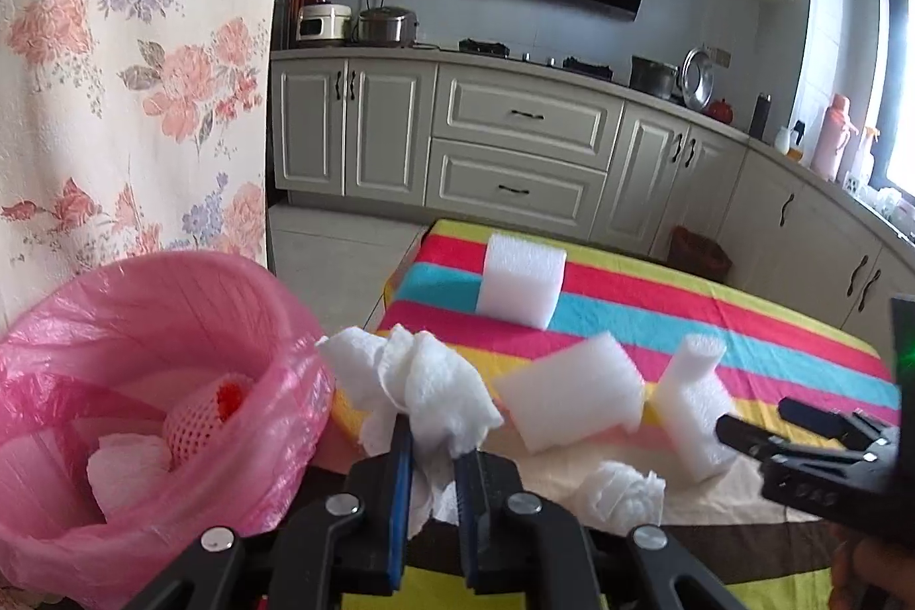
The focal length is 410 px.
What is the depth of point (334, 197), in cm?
182.5
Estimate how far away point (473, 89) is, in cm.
139.7
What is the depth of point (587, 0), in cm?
139.9
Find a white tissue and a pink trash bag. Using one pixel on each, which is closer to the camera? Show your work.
White tissue: at (522, 281), depth ≈ 32.0 cm
Pink trash bag: at (121, 343), depth ≈ 26.9 cm
Compare the depths: 26.9 < 32.0
Closer: pink trash bag
